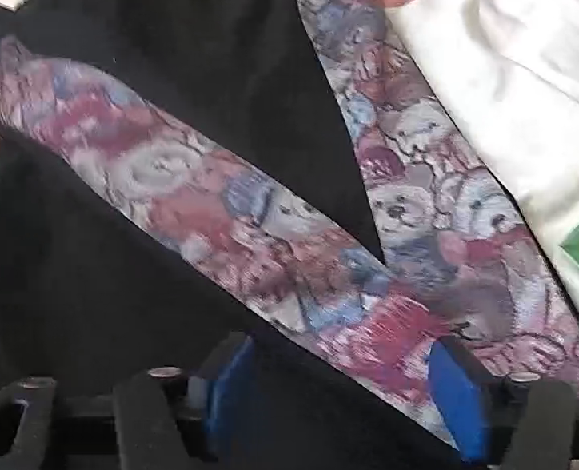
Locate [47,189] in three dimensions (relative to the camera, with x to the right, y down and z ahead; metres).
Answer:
(-0.128, -0.023, 0.296)

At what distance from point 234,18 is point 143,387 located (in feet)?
0.96

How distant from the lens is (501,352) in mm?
193

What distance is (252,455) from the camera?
0.19 meters

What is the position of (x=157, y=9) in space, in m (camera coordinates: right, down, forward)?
(-0.090, -0.147, 0.369)

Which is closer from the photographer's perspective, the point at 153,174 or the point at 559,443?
the point at 559,443

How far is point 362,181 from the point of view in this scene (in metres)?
0.26

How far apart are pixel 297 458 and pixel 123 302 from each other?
102 mm

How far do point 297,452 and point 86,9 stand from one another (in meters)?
0.31

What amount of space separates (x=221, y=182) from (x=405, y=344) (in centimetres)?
9.5

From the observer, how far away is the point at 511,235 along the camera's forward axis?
8.55 inches

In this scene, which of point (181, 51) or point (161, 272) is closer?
point (161, 272)

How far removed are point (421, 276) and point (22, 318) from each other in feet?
0.58

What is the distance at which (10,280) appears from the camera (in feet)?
0.87

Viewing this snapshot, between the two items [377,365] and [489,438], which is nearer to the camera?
[489,438]

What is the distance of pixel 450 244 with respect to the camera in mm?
230

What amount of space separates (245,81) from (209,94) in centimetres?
2.0

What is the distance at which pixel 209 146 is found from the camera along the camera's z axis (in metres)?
0.24

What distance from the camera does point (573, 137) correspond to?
24.1 centimetres

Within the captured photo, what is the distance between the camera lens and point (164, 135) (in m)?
0.25

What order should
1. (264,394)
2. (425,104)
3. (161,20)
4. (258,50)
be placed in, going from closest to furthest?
(264,394), (425,104), (258,50), (161,20)

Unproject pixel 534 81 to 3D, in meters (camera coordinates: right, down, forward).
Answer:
(0.120, -0.076, 0.269)

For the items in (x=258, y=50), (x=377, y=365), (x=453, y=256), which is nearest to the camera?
(x=377, y=365)
